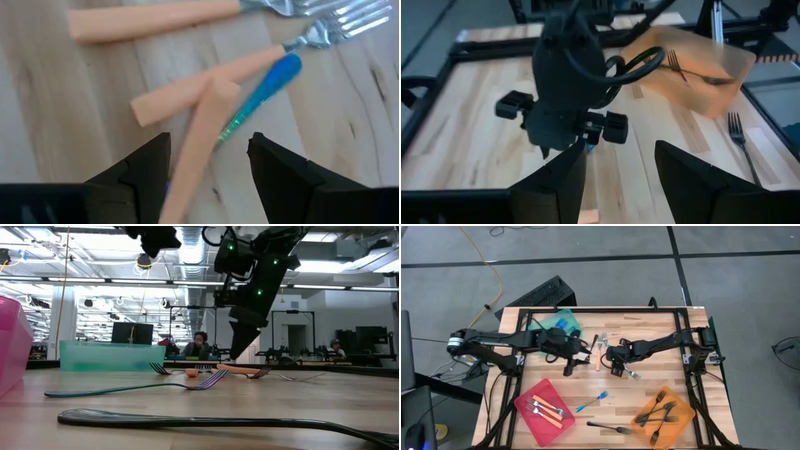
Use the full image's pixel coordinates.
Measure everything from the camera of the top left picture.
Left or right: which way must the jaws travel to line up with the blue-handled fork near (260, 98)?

Right

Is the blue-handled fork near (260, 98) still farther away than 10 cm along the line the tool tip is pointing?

No

